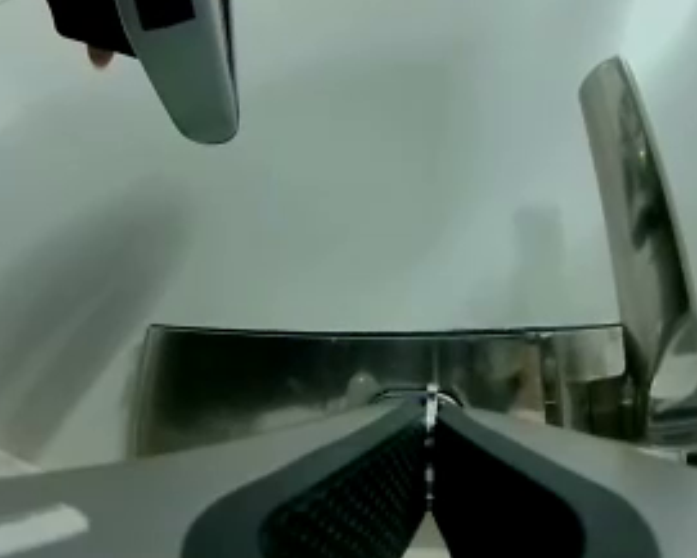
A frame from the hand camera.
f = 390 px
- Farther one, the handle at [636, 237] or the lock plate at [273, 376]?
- the lock plate
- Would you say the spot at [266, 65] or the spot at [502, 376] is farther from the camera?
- the spot at [266, 65]
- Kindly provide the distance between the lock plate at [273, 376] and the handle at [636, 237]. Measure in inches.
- about 5.8 inches
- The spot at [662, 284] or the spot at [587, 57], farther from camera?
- the spot at [587, 57]
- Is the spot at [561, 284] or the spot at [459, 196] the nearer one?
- the spot at [561, 284]
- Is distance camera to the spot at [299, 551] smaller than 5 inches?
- yes
